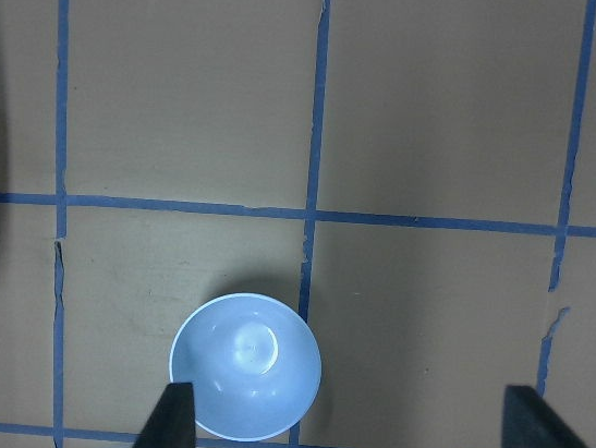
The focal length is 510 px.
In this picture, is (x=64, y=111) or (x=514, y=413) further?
(x=64, y=111)

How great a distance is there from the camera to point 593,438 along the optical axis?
0.512 m

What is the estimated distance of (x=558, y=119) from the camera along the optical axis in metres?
0.479

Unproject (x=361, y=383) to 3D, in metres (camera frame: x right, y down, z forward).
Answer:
(0.064, 0.161, 0.509)

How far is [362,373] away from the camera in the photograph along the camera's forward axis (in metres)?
0.507

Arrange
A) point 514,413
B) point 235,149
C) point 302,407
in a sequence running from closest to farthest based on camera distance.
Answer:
point 514,413, point 302,407, point 235,149

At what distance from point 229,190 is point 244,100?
0.086 meters

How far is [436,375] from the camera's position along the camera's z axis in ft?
1.660

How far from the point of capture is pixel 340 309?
1.643 feet

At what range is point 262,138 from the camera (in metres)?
0.483

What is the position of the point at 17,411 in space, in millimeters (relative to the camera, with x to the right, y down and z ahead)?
(-289, 194, 512)

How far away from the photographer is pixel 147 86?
0.478m

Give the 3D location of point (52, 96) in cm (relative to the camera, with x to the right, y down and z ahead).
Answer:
(-23.3, -12.1, 47.9)

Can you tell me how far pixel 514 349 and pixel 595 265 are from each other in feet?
0.366

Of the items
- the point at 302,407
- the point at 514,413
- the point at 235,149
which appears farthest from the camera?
the point at 235,149

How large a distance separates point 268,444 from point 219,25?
41.7 cm

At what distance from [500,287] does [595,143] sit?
16.1cm

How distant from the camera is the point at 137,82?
47.7 cm

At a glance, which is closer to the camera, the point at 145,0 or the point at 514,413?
the point at 514,413

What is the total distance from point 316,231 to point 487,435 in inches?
10.68

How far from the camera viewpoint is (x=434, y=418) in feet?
1.675

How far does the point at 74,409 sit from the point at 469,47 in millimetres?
527
